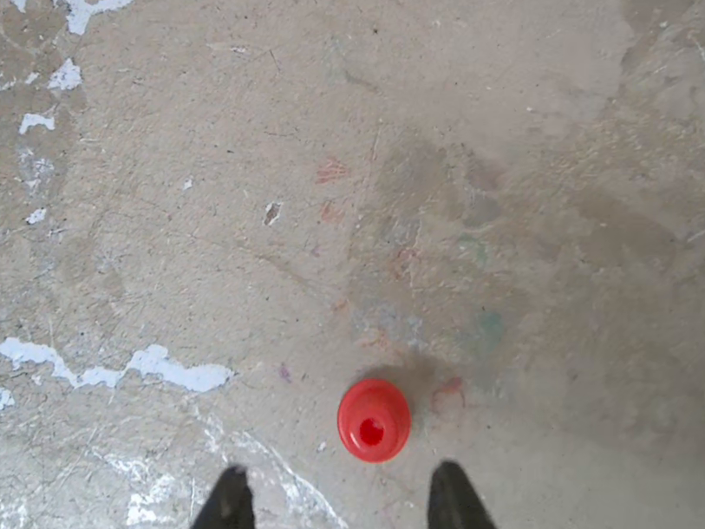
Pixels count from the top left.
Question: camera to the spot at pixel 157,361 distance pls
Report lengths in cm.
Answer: 23.6

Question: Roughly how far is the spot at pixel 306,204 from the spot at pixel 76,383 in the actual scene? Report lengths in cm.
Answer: 11.1

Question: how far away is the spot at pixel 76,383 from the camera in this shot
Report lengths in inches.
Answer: 9.3

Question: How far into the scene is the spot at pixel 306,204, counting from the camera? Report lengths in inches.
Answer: 9.4

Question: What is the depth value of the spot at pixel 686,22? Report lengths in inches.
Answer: 9.3

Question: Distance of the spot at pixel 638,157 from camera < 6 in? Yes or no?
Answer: No

